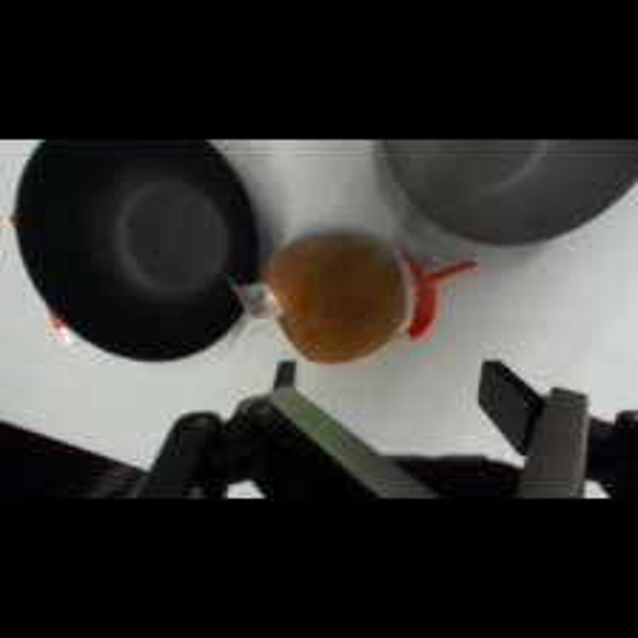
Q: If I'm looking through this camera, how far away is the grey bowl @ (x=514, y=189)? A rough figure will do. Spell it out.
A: Twenty-six centimetres.
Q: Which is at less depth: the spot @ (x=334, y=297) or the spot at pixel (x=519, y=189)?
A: The spot @ (x=334, y=297).
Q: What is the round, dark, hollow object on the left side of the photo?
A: A black bowl
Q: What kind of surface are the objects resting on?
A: They are resting on a plain white surface.
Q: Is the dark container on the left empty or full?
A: It is empty.
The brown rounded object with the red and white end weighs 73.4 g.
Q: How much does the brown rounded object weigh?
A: 73.4 g
